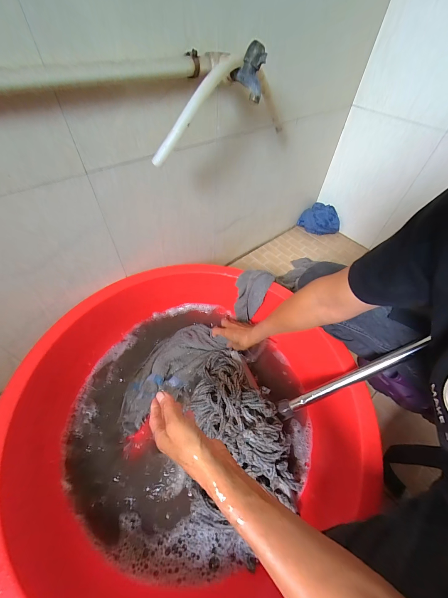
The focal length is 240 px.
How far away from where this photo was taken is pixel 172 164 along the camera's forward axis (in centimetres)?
51.7

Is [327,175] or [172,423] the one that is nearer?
[172,423]

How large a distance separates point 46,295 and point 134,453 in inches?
15.31

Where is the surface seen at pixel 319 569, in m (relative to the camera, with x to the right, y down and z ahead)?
(0.081, 0.228, 0.202)

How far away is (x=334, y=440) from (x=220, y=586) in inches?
11.87

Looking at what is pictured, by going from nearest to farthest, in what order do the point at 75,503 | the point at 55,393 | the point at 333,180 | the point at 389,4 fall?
the point at 75,503
the point at 55,393
the point at 389,4
the point at 333,180

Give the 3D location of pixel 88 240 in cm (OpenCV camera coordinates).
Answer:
(-28.7, -12.3, 50.8)

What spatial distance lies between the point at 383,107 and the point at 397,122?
0.217 feet

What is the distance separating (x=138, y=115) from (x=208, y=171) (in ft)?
0.798

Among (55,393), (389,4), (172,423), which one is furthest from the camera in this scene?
(389,4)

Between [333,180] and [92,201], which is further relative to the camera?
[333,180]

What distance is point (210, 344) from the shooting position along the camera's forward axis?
0.659 metres

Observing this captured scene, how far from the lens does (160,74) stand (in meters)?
0.371

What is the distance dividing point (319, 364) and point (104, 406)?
517 millimetres

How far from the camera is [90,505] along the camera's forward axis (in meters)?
0.448

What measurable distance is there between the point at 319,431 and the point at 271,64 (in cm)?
81.0

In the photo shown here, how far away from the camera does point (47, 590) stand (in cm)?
31.4

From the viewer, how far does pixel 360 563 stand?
8.48 inches

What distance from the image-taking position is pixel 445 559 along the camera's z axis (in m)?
0.242

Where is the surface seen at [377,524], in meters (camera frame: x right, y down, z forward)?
(0.187, 0.274, 0.291)

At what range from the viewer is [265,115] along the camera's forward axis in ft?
1.987

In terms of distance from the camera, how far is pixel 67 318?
0.537 meters

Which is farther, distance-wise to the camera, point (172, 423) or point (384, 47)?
point (384, 47)
